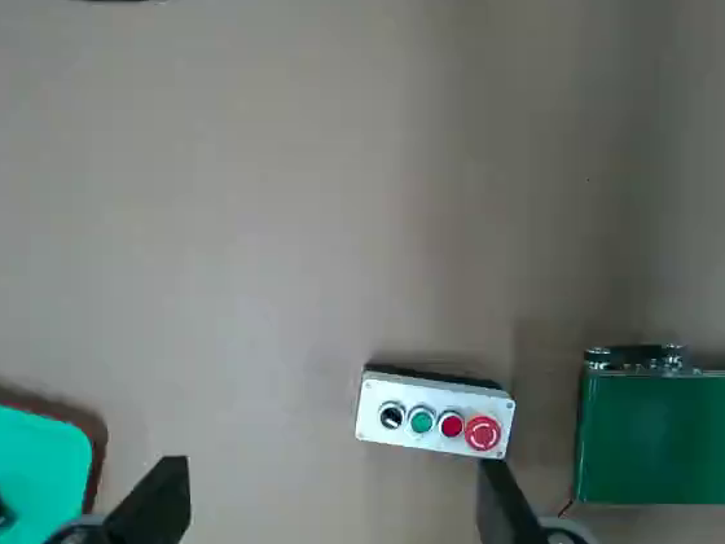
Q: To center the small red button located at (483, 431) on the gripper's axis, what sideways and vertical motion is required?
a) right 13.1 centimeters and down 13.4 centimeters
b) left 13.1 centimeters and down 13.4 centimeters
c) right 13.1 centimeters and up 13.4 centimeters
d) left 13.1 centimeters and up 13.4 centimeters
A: a
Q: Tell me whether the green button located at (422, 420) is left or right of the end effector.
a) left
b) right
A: b
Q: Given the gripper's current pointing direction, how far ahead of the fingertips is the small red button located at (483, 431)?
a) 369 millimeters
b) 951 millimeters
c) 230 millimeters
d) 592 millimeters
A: a
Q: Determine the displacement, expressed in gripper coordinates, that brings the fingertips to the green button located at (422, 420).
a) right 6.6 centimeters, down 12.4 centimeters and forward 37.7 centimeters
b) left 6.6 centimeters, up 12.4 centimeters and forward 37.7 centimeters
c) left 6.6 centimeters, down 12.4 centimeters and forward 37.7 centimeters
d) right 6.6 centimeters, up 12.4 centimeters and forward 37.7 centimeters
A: a
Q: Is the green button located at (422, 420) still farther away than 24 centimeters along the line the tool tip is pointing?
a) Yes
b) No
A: a
